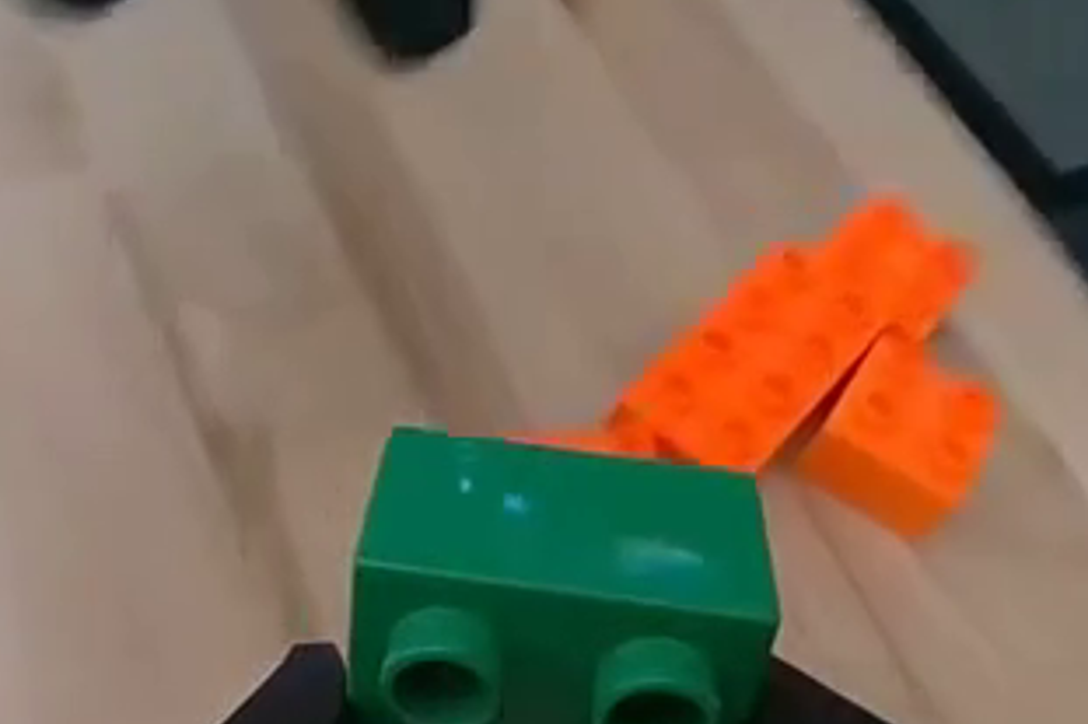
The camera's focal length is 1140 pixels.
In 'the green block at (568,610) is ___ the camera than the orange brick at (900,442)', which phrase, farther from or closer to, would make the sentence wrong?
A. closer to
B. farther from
B
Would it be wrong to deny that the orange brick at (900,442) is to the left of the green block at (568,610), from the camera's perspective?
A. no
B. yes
A
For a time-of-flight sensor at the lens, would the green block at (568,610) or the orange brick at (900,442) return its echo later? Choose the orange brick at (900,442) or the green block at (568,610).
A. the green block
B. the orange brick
B
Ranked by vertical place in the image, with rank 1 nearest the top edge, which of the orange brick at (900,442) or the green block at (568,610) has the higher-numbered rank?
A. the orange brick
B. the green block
B
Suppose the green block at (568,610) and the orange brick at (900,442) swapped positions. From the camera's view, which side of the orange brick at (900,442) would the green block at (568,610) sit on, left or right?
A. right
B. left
A
